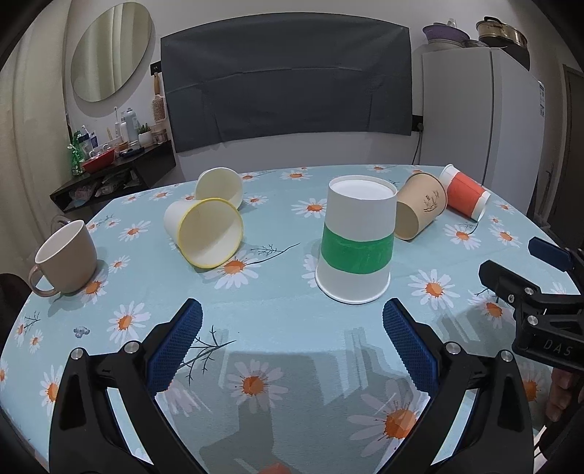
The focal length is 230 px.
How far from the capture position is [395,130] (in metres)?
0.93

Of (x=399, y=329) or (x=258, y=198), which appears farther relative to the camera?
(x=258, y=198)

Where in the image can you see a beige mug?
(68, 252)

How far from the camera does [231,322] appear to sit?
17.3cm

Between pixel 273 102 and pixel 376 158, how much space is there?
560mm

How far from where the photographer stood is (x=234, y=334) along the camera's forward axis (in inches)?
6.39

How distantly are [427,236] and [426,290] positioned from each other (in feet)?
0.33

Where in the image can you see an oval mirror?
(110, 49)

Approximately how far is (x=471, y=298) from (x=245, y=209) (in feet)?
1.06

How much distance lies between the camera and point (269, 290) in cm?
20.2

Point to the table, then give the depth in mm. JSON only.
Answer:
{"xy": [285, 292], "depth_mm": 198}

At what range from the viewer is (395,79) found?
782 mm

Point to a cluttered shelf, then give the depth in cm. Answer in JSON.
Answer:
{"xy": [113, 171], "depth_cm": 64.0}

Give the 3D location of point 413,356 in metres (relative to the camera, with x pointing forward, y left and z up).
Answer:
(0.072, -0.049, -0.048)

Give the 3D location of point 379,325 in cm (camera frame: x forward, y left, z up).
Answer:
(16.0, -7.0, -7.0)

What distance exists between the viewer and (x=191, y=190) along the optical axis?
0.43 m

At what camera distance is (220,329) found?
0.547 ft

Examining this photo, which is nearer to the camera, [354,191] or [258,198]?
[354,191]

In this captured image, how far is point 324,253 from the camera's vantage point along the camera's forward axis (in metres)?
0.18

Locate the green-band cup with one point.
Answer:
(356, 241)

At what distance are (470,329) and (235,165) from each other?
102.7 cm

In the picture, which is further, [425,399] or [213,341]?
[213,341]
